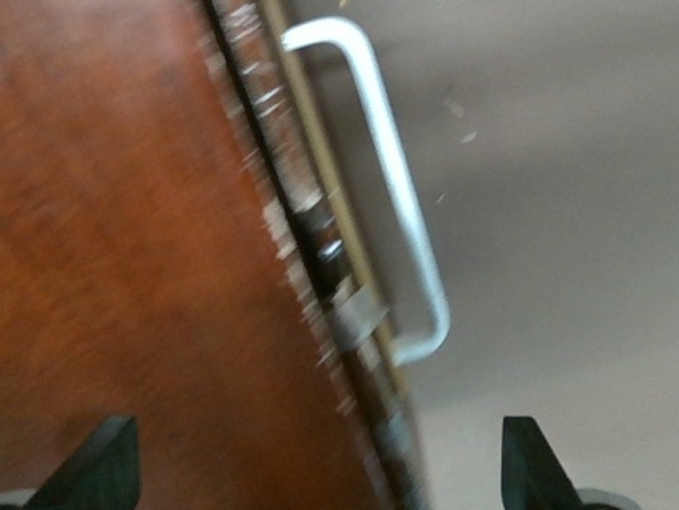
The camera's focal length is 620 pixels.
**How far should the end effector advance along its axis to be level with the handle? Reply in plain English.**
14.4 cm forward.

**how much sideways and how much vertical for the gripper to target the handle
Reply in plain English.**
0.0 cm right and 12.9 cm up.

